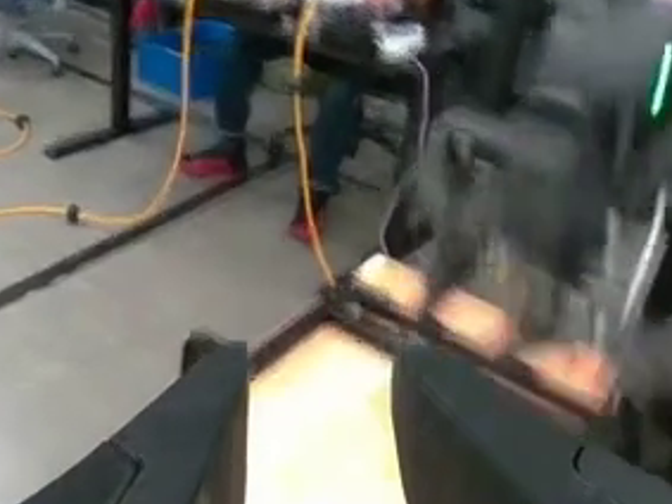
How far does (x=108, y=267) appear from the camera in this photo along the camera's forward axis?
247.3cm

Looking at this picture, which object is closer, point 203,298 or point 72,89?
point 203,298

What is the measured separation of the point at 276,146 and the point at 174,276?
0.991 metres

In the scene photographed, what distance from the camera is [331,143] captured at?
8.718ft

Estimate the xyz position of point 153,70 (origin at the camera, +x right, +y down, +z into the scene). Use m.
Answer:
(-0.877, -0.866, 3.567)

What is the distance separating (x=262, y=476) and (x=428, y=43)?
174.8 centimetres

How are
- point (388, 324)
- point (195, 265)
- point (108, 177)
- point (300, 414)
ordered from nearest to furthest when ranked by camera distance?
point (300, 414), point (388, 324), point (195, 265), point (108, 177)

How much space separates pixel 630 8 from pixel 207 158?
274.1 cm

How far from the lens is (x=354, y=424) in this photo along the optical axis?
0.795 meters

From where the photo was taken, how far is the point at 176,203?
2.898 m

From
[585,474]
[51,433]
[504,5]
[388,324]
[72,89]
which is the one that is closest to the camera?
[585,474]

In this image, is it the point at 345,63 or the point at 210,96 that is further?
the point at 210,96

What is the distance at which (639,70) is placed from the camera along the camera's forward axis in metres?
0.447

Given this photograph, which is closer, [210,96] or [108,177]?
[108,177]

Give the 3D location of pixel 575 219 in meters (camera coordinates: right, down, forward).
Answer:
(0.138, -0.019, 0.473)

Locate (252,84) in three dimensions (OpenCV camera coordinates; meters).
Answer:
(-0.332, -0.653, 2.975)

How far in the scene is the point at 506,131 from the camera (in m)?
1.168

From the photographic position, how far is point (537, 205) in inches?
18.95

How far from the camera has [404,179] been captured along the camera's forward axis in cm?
254.7

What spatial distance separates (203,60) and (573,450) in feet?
11.048

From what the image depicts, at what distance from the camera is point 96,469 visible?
0.066m

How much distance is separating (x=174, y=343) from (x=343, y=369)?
4.644ft

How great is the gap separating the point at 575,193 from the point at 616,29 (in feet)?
0.307
